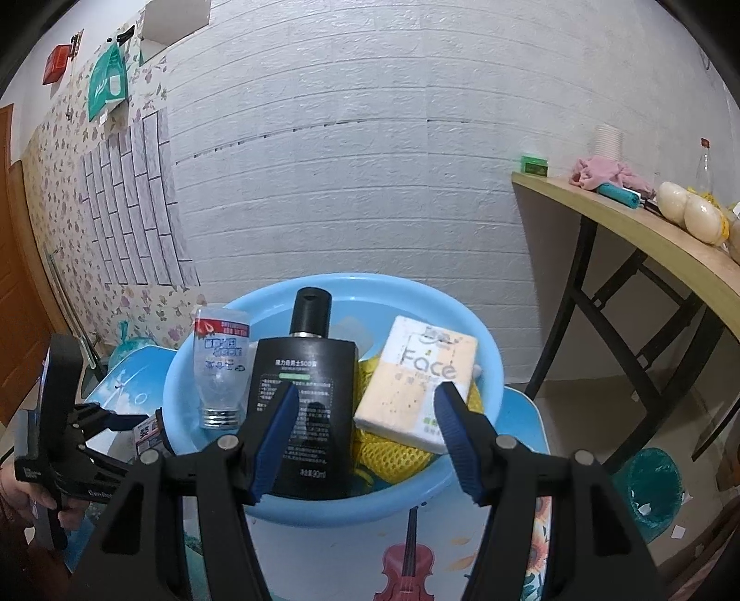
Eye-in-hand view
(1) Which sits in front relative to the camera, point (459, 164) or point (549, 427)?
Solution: Going with point (459, 164).
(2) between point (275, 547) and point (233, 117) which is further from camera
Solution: My answer is point (233, 117).
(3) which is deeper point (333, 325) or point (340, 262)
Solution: The more distant is point (340, 262).
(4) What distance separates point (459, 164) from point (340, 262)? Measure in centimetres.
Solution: It comes to 37.6 cm.
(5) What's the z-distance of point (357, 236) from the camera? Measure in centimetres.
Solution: The depth is 66.8 cm.
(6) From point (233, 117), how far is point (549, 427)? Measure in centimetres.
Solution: Just about 128.9 cm.
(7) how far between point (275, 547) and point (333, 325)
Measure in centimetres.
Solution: Somewhere around 22.9 cm.
